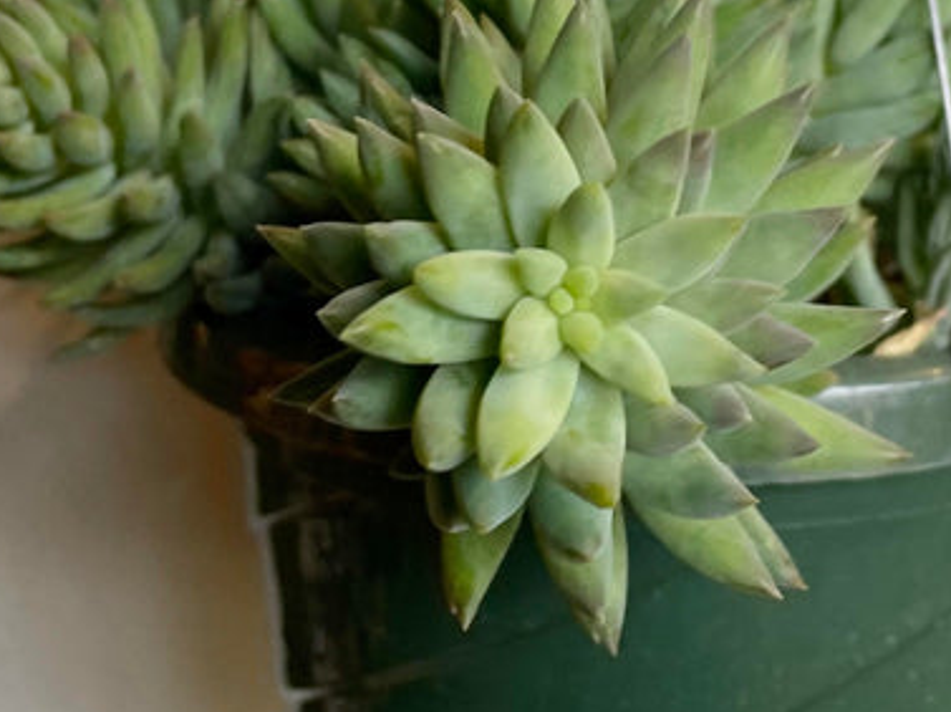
- the pointed succulent leaf near (826, 435) distance from viewpoint: 59.2 cm
- the succulent rosette near (591, 291)–the pointed succulent leaf near (826, 435) distance: 6.0 cm
- the succulent rosette near (591, 291) depth from viewpoint: 56.0 cm
- the point at (657, 708) depth (from camera): 62.5 cm
- distance from camera to the pot rim near (866, 387): 61.1 cm
- distance from the point at (657, 708) to the pot rim near (866, 387): 7.6 cm
